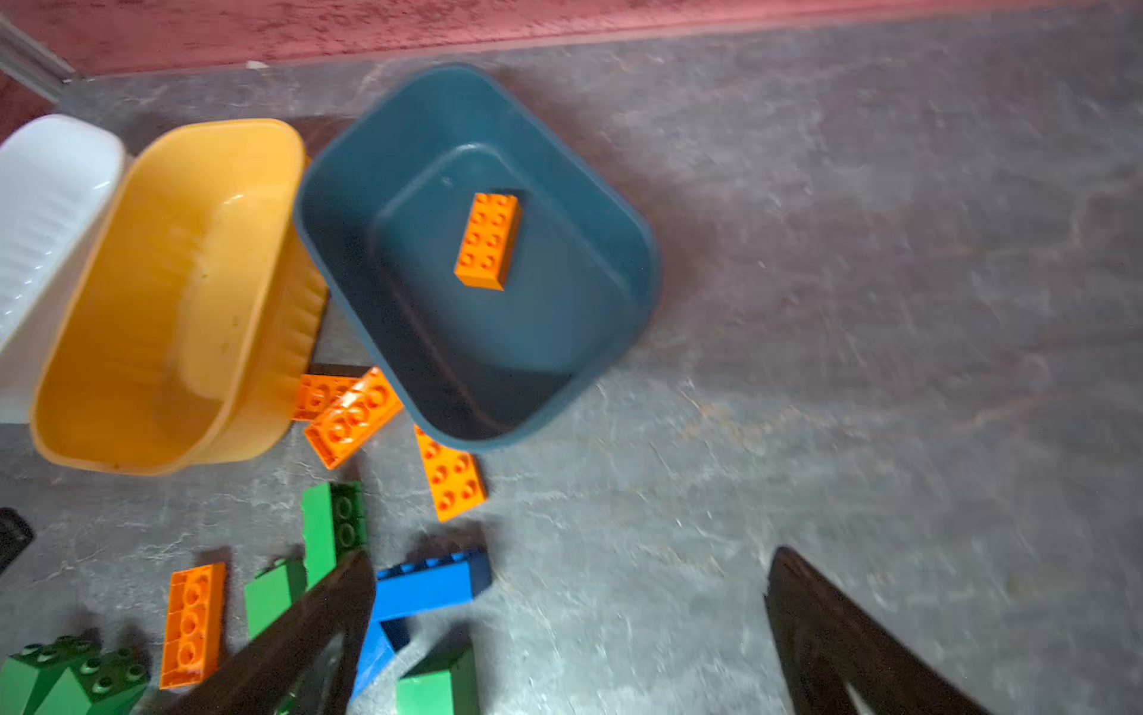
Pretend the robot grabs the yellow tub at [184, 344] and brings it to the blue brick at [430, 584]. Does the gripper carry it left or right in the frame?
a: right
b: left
a
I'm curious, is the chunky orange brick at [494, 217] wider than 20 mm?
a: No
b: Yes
b
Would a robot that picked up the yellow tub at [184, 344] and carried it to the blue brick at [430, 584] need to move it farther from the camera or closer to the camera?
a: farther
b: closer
b
